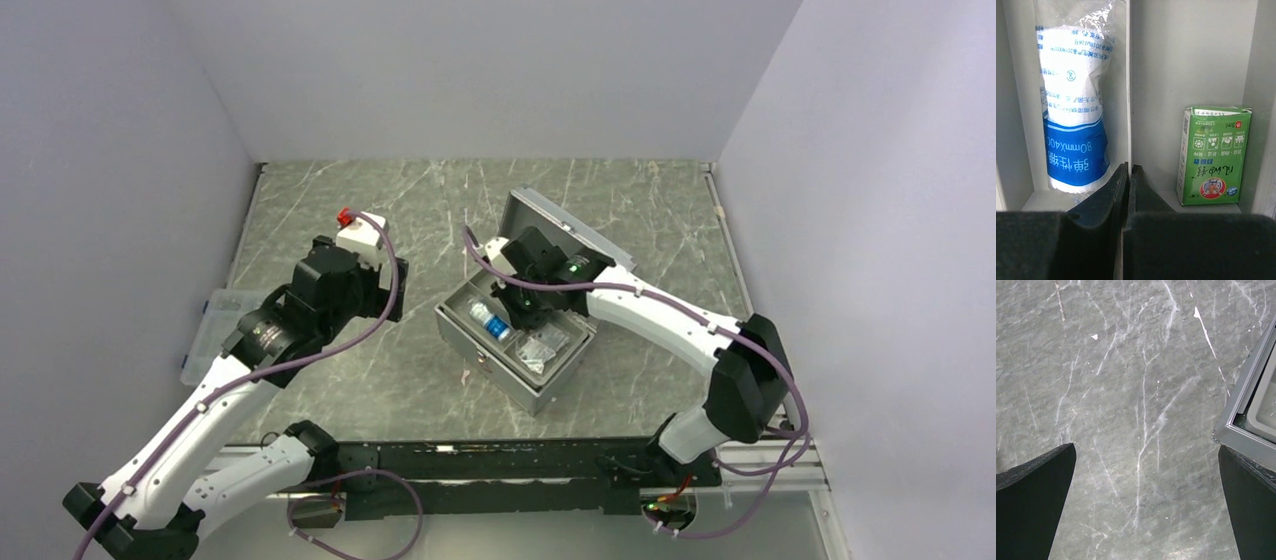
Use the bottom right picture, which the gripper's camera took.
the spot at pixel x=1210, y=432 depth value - 37.9 cm.
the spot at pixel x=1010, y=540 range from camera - 8.8 cm.
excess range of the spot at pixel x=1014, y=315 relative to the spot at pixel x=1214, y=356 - 6.7 cm.
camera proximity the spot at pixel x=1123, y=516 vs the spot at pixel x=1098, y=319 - The spot at pixel x=1123, y=516.
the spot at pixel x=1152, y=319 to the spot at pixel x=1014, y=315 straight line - 24.8 cm.
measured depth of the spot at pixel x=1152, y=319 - 43.0 cm.
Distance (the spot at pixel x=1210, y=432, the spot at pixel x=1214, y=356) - 12.7 cm.
